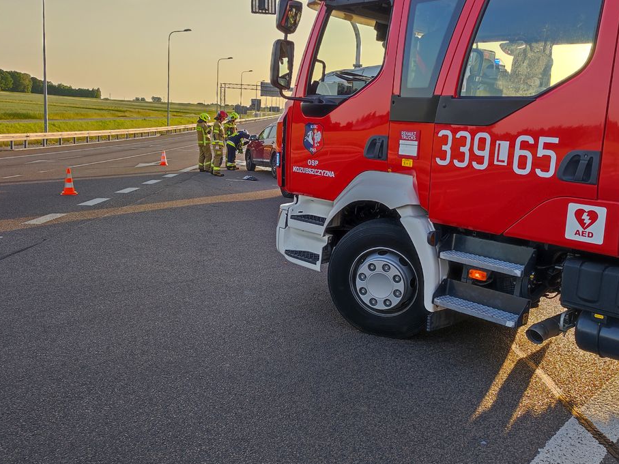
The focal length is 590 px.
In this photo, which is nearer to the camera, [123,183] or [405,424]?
[405,424]

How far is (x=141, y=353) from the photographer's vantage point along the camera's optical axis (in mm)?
4126

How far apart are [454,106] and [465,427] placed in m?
1.97

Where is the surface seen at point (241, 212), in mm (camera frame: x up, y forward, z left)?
(356, 10767, 1228)

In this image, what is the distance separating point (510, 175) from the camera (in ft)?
11.6

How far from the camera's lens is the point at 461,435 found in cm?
312

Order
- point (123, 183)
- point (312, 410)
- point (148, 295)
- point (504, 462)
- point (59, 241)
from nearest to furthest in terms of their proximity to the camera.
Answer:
point (504, 462) < point (312, 410) < point (148, 295) < point (59, 241) < point (123, 183)

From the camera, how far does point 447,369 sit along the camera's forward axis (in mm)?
3987

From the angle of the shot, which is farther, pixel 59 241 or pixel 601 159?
pixel 59 241

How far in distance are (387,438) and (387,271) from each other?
5.16 feet

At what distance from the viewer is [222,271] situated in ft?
21.0

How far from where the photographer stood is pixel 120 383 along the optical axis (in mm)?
3664

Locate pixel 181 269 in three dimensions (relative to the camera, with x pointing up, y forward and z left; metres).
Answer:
(-0.40, 6.46, 1.38)

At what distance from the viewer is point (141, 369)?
3.87 m

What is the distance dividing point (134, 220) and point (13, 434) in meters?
6.61

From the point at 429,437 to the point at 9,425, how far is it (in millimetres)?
2153

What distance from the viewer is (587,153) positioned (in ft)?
10.5

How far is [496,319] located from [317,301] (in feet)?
6.80

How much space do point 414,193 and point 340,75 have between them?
1308 mm

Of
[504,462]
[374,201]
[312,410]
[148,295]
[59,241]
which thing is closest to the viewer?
[504,462]

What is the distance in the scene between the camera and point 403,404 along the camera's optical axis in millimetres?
3470

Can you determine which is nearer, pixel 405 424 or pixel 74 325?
pixel 405 424

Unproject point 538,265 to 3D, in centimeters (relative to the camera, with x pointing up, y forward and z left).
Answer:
(-21, 381, -148)
